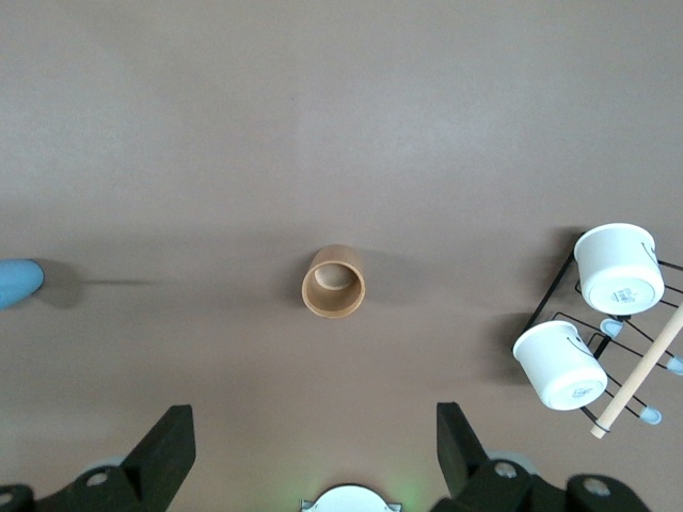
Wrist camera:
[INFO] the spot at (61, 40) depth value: 23.6 inches
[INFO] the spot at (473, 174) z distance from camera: 24.7 inches
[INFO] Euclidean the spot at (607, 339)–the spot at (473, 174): 13.7 inches
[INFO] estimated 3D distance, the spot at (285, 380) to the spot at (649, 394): 24.3 inches
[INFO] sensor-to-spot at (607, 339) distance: 26.0 inches
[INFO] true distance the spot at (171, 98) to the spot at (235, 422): 21.4 inches
